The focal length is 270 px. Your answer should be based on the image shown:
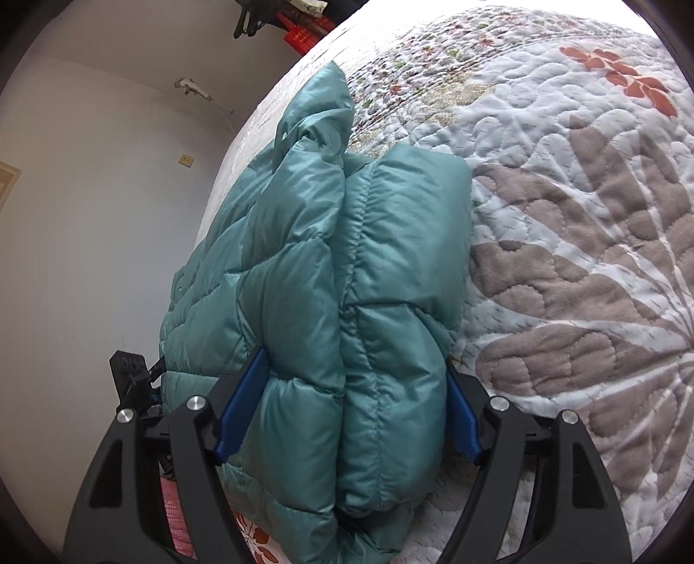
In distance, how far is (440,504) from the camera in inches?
3.37

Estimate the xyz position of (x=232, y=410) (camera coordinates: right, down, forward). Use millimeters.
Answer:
(-37, 40, 73)

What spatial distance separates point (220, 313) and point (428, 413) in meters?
0.11

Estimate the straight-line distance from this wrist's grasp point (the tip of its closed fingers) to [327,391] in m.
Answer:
0.05

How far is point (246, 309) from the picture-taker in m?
0.11

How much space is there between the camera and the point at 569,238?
0.08m

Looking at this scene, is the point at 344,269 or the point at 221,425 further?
the point at 344,269

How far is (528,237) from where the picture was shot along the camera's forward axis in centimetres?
9.6

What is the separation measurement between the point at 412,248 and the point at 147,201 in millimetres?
1599

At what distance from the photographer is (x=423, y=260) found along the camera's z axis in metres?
0.09

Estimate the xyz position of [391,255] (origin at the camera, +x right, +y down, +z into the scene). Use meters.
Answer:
(0.015, -0.010, 0.089)

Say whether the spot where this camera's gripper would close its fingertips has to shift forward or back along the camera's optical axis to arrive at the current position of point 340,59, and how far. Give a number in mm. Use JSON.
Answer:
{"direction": "forward", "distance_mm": 239}

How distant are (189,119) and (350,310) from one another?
2.06m

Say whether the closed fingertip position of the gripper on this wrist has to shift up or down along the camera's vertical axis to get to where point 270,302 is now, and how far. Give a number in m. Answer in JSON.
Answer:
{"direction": "up", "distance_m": 0.030}

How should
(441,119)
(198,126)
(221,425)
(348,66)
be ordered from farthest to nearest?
(198,126) > (348,66) > (441,119) > (221,425)

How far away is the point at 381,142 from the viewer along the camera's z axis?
18.7 centimetres

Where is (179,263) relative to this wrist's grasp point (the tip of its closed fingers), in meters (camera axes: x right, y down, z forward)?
(-0.894, -0.152, 1.080)

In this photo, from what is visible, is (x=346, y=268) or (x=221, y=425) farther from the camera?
(x=346, y=268)

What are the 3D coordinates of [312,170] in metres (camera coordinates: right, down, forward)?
(-0.015, -0.047, 0.103)

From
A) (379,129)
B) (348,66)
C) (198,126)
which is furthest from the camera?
(198,126)

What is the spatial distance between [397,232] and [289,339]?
53mm

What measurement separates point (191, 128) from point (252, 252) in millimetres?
1949

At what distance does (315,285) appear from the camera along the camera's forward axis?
8.8cm

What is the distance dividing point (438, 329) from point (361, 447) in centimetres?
4.9

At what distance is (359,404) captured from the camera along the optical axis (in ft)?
0.27

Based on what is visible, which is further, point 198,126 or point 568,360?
point 198,126

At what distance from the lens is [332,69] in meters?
0.12
